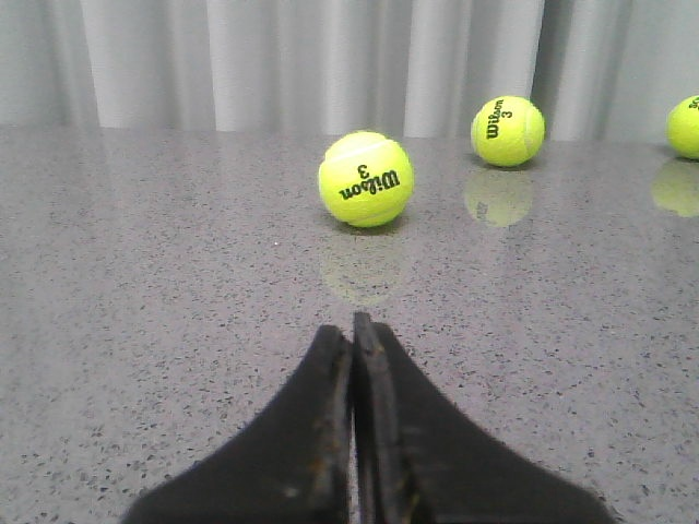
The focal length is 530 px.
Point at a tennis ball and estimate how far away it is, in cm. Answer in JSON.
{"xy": [365, 174], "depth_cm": 35.9}
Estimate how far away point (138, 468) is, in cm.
19.4
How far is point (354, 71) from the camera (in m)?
0.63
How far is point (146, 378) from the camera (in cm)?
23.9
